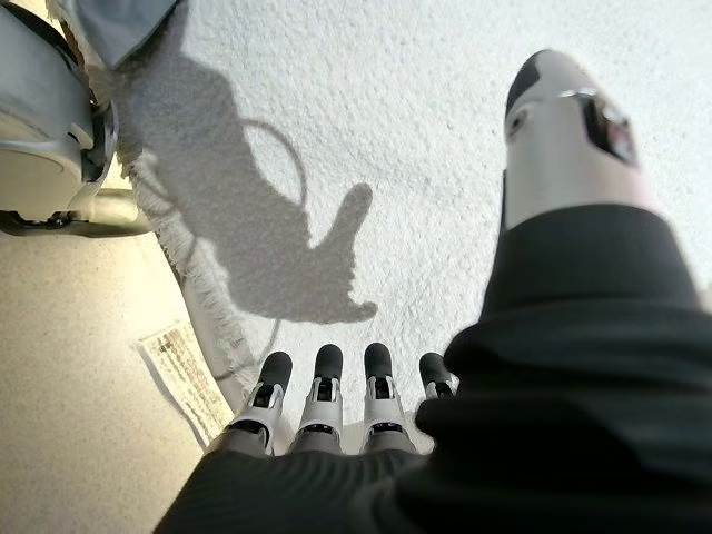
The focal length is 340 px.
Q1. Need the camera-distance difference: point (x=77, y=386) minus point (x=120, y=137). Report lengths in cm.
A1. 17.7 cm

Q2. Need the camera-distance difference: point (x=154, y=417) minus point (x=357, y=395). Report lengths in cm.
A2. 20.6 cm

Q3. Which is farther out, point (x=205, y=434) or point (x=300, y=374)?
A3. point (x=205, y=434)

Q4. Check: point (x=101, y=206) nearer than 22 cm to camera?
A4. no

